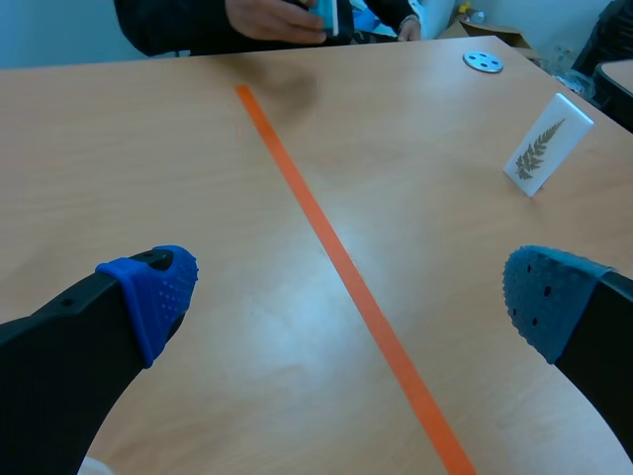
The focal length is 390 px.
Query: If I'm looking through this camera, how far away is the fern card at [548, 143]? [centimeters]
Result: 45.8
Query: i need the depth for the surface at [552, 65]
[centimeters]
Result: 207.5
Query: Identify whichever of the surface at [520, 105] and the surface at [418, 282] lies farther from the camera.
Result: surface at [520, 105]
Query: Roughly how much farther back than the surface at [14, 305] is the surface at [497, 158]? [centimeters]
Result: 21.8
Query: What depth does the camera see the surface at [569, 55] at? [centimeters]
Result: 202.1
Query: What is the depth value of the surface at [124, 236]? [centimeters]
Result: 37.1
